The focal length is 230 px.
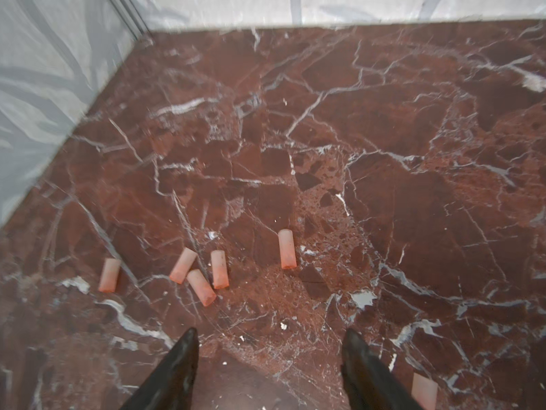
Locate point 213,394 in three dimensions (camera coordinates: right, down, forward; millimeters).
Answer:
(-55, 163, 210)

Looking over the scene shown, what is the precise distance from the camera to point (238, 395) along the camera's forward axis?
0.206 meters

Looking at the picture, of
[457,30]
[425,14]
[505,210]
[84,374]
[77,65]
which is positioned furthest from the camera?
[77,65]

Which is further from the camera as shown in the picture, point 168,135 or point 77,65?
point 77,65

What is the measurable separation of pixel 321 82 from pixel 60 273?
43.8 centimetres

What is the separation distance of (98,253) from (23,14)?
1.385ft

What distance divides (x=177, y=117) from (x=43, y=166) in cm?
31.5

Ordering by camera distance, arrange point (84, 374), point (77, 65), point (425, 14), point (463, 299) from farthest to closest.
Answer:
point (77, 65) → point (425, 14) → point (84, 374) → point (463, 299)

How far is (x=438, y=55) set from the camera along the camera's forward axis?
30.8 cm

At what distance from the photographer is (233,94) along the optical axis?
0.367 metres

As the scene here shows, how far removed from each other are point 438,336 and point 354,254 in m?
0.088

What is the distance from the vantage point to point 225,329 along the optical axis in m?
0.230

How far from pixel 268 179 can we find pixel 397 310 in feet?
0.605

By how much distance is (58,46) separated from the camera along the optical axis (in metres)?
0.435

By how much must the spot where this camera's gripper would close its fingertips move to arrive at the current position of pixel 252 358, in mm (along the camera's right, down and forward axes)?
(-16, 84, 121)

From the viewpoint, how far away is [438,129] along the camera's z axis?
266 millimetres

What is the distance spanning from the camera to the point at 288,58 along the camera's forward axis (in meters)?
0.372

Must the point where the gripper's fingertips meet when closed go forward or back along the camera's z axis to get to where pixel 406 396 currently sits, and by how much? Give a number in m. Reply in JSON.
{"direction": "back", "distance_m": 0.032}

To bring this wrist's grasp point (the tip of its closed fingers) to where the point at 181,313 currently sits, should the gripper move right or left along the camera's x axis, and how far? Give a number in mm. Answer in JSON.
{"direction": "left", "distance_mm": 95}

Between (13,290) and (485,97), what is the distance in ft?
2.111

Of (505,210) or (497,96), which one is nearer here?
(505,210)

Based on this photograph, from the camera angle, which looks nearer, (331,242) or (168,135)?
(331,242)

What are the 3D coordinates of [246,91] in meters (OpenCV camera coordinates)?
(-0.043, -0.167, 0.363)

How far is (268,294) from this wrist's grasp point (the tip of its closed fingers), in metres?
0.145

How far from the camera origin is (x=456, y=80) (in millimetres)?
287

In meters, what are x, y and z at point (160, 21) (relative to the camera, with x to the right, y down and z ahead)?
(-0.257, -0.391, 0.519)

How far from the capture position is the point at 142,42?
503 mm
